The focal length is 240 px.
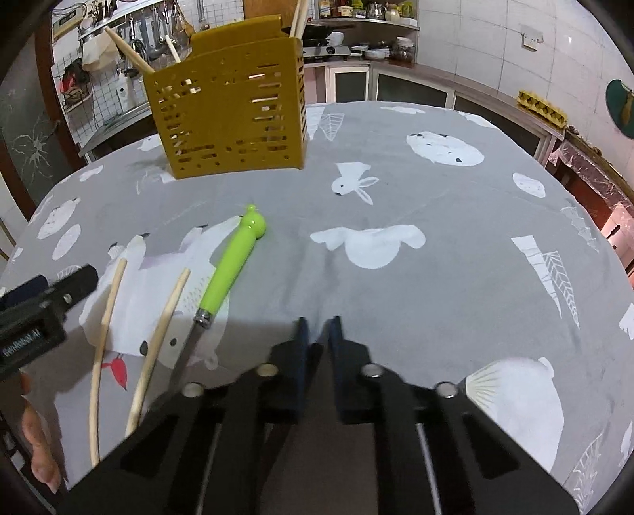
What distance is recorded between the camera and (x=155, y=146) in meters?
0.30

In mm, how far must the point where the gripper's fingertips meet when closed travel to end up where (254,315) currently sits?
37

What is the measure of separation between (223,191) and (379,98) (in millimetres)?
1420

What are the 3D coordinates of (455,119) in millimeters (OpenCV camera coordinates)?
(250, -255, 336)

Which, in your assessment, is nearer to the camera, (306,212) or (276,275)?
(276,275)

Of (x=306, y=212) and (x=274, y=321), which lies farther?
(x=306, y=212)

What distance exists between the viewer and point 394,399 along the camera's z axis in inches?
2.50

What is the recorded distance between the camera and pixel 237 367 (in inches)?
4.37

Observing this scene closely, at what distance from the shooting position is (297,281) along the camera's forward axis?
14.4 cm

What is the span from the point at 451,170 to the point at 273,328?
232 millimetres

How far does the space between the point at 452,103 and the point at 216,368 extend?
4.228 feet

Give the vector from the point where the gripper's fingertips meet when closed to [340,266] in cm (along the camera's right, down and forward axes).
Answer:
(1.3, -3.3, 2.1)

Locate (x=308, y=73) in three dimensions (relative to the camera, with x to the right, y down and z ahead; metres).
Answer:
(-0.050, -0.952, 0.982)

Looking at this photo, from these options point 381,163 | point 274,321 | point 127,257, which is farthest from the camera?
point 381,163

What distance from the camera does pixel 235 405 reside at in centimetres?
6.0

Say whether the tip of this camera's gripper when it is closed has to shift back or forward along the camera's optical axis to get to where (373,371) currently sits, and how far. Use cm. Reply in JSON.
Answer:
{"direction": "back", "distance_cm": 5.1}

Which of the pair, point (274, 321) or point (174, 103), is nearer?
point (274, 321)

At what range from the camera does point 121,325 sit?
0.406 feet

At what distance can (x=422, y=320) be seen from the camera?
0.12 metres

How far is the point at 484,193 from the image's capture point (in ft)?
0.65

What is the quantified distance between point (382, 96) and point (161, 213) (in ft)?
4.76

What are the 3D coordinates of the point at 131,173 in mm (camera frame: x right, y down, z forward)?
(-265, -123, 257)

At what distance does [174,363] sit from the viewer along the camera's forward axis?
0.11 metres

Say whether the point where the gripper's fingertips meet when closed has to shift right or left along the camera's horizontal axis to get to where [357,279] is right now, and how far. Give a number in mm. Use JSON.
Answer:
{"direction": "right", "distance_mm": 22}

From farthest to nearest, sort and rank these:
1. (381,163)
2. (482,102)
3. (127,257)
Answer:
1. (482,102)
2. (381,163)
3. (127,257)

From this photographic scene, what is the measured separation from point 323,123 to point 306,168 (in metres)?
0.12

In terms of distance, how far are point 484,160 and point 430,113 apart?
0.506ft
